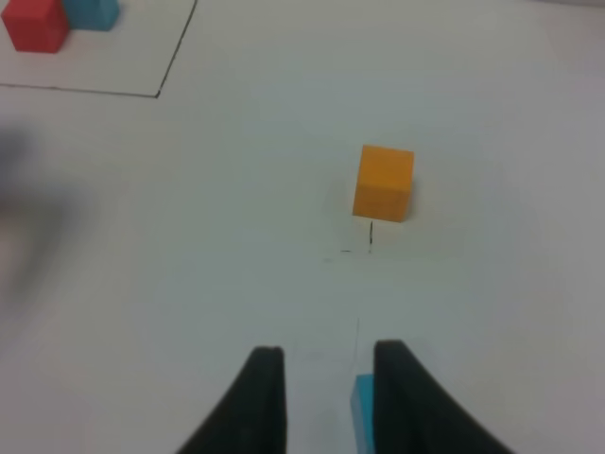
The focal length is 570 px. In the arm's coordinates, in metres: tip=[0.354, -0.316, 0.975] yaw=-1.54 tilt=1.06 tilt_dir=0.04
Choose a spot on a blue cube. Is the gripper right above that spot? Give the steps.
Blue cube: at (364, 416)
Spot straight below the gripper: below the image
Error right in the image ≈ 0.028 m
Error up in the image ≈ 0.069 m
Image right, in the arm's axes = (cos(yaw), sin(yaw)) = (cos(-1.54), sin(-1.54)) = (0.031, -1.000)
Image up, in the arm's axes = (-sin(yaw), cos(yaw)) = (1.000, 0.031)
Move = error right * image right + error up * image up = 0.028 * (0.031, -1.000) + 0.069 * (1.000, 0.031) = (0.070, -0.026) m
Goal = tip + move = (0.354, -0.316) + (0.070, -0.026) = (0.424, -0.342) m
Length of the move = sqrt(0.070^2 + (-0.026)^2) = 0.075 m
Lined up (within 0.02 m)? 0.075 >= 0.02, so no
